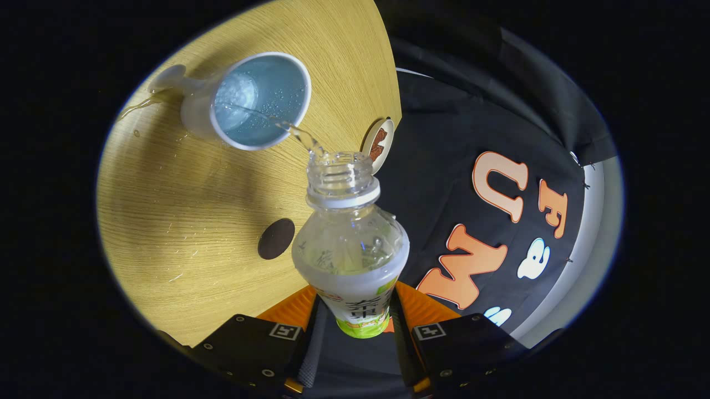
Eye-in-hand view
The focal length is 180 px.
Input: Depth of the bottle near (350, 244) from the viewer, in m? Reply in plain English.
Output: The estimated depth of the bottle near (350, 244) from the camera is 0.082 m.
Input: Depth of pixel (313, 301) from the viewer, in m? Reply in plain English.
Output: The estimated depth of pixel (313, 301) from the camera is 0.108 m.
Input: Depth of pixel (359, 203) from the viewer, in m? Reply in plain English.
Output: The estimated depth of pixel (359, 203) from the camera is 0.077 m.
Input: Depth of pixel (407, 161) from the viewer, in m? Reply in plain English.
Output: The estimated depth of pixel (407, 161) from the camera is 0.701 m.
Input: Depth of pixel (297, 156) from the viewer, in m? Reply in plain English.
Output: The estimated depth of pixel (297, 156) from the camera is 0.311 m.
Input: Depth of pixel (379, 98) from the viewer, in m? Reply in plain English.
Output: The estimated depth of pixel (379, 98) from the camera is 0.471 m.
